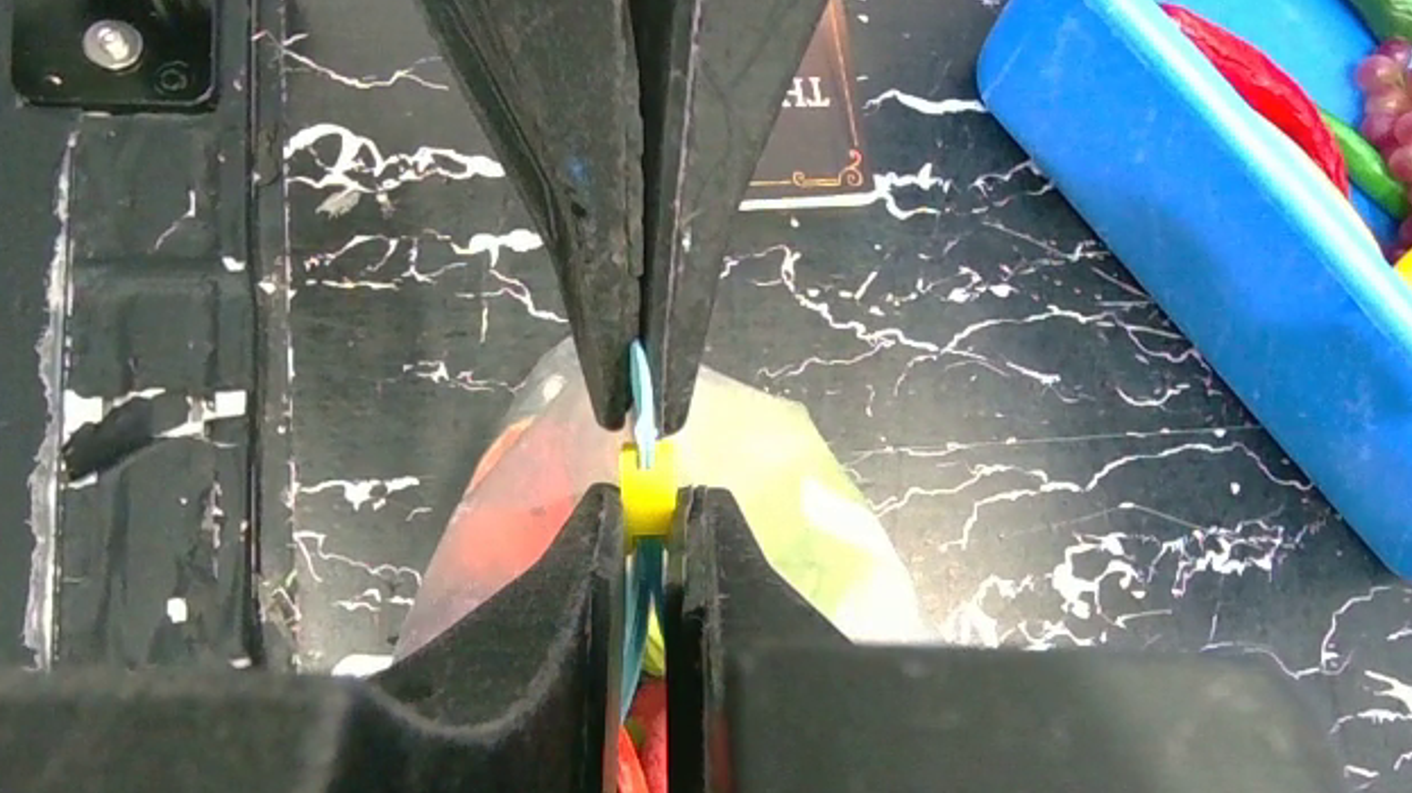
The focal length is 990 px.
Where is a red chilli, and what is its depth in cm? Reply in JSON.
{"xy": [1252, 64], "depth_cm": 46.8}
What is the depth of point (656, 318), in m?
0.137
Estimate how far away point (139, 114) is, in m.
0.373
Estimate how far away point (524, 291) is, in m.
0.395
